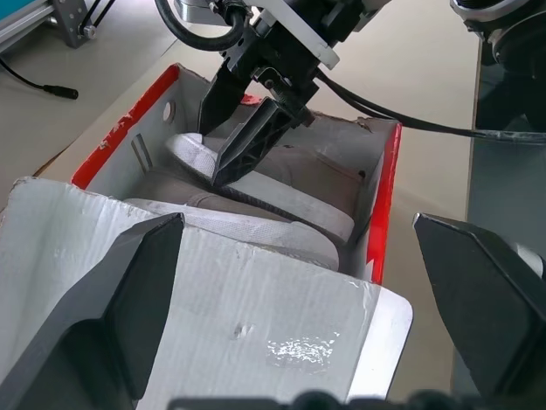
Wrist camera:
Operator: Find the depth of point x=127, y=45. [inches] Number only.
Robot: 16.8
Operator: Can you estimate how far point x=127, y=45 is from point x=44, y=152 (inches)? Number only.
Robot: 7.2
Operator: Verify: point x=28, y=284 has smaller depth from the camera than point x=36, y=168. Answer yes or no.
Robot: Yes
